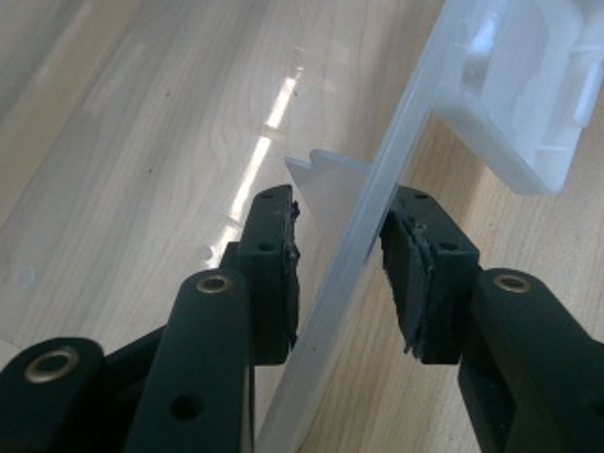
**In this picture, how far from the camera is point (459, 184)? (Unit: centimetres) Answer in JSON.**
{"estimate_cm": 17.1}

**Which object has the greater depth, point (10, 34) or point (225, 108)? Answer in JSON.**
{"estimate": "point (10, 34)"}

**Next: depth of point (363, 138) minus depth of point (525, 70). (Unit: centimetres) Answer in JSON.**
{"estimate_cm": 7.4}

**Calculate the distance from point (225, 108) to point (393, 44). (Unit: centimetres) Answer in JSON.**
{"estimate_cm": 8.8}

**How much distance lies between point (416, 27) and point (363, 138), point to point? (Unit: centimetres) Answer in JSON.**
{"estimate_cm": 6.5}

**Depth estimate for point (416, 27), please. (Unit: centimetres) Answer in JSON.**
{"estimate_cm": 19.8}

